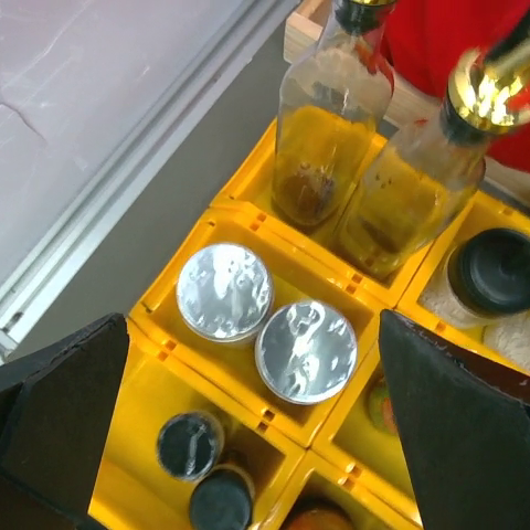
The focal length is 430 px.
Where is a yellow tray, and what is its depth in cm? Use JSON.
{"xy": [300, 278], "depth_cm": 36.4}
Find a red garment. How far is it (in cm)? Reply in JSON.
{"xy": [431, 32], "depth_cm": 31.9}
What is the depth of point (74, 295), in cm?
41.6
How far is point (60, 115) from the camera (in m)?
0.407
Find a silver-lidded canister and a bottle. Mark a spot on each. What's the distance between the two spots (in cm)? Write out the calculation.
Silver-lidded canister: pixel (305, 347), depth ≈ 24.5 cm
Bottle: pixel (337, 91), depth ≈ 22.9 cm
Offset across the image ≈ 14.0 cm
Depth offset = 24.5 − 22.9 = 1.6 cm
Straight-line distance = √(offset across the image² + depth offset²) = √(14.0² + 1.6²) = 14.1 cm
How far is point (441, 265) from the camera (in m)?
0.333
